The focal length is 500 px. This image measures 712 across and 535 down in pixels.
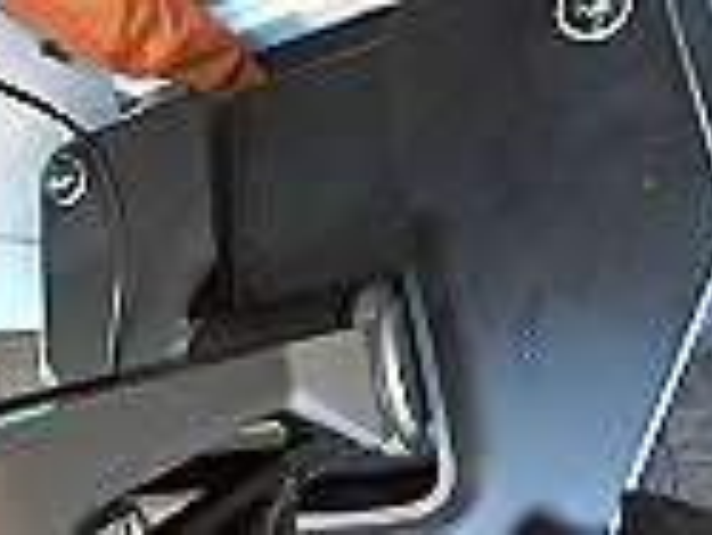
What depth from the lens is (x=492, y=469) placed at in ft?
1.212

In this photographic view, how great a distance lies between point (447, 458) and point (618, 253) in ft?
0.653

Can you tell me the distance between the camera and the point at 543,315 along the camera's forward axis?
1.217ft

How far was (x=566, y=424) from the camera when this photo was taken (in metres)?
0.355

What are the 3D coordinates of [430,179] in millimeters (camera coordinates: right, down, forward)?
(64, -76, 424)

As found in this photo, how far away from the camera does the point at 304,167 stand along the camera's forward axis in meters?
0.488

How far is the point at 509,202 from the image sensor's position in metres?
0.393

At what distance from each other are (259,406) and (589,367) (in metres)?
0.249

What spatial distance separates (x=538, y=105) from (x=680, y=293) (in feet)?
0.586

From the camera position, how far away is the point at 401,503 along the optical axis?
378mm

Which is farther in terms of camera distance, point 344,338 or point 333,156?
point 333,156

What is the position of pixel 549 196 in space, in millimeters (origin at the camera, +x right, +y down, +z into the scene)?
(152, -56, 382)

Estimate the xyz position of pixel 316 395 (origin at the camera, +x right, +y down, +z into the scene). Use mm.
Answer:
(-21, 69, 269)

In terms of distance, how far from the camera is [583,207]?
37.0 centimetres

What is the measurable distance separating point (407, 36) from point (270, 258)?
24.2 cm

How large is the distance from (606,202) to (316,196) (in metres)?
0.254

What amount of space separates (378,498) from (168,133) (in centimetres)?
40.4

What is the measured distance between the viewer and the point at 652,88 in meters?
0.362

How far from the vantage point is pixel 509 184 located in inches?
15.54

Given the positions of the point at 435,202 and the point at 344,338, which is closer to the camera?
the point at 344,338

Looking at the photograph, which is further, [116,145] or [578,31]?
[116,145]
